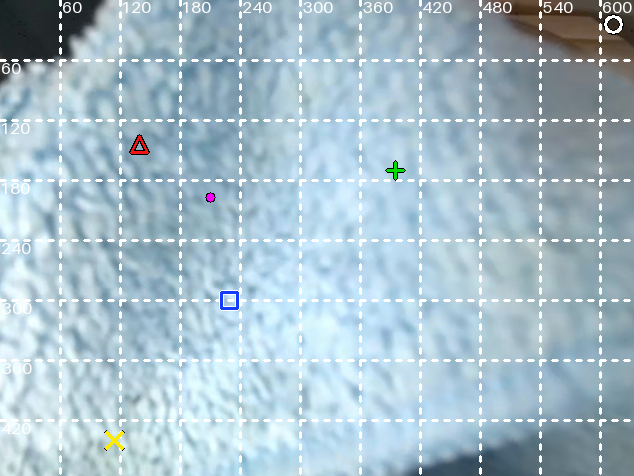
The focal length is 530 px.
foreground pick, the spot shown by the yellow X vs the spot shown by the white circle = spot shown by the yellow X
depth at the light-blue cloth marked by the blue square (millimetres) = 55
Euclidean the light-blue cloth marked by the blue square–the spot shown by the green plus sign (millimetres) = 21
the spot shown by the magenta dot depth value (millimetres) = 54
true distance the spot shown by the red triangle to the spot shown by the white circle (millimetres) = 427
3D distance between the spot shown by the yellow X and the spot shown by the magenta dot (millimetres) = 26
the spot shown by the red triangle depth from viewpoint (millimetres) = 52
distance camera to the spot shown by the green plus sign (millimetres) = 59
